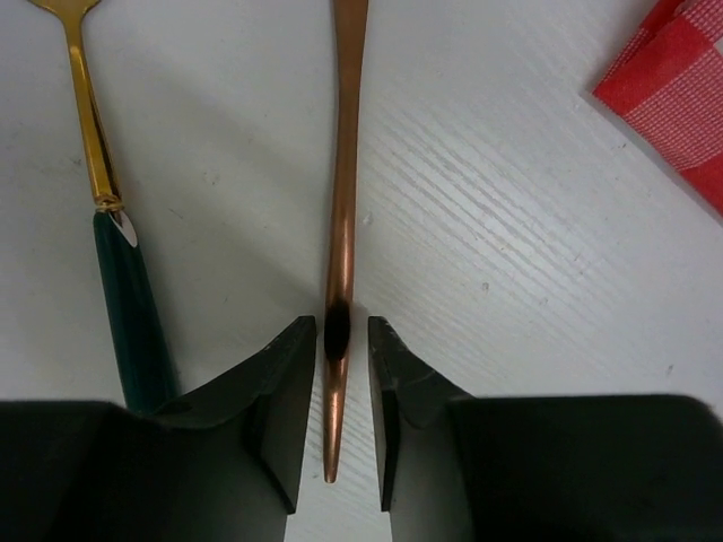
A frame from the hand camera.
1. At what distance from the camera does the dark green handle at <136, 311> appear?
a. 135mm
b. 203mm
a
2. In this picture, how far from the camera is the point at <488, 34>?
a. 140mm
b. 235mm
a
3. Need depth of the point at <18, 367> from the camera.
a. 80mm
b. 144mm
b
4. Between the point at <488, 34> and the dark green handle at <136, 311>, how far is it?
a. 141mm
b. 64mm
a
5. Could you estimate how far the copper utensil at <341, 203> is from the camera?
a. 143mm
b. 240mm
a
